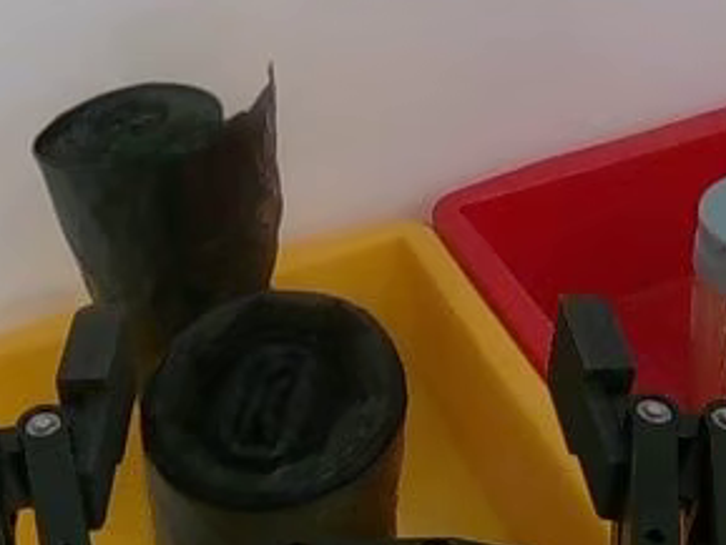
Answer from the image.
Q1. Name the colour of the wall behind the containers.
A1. Off-white, slightly pinkish

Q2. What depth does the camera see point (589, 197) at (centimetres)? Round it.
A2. Approx. 39cm.

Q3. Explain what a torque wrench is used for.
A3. A torque wrench is used to tighten bolts or nuts to a specific torque.

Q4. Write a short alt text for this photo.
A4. Two dark rolls stand in a bin between open gripper fingers, with another bin alongside.

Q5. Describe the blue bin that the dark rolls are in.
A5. The bin is yellow, not blue.

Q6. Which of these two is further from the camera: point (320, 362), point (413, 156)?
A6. Point (413, 156).

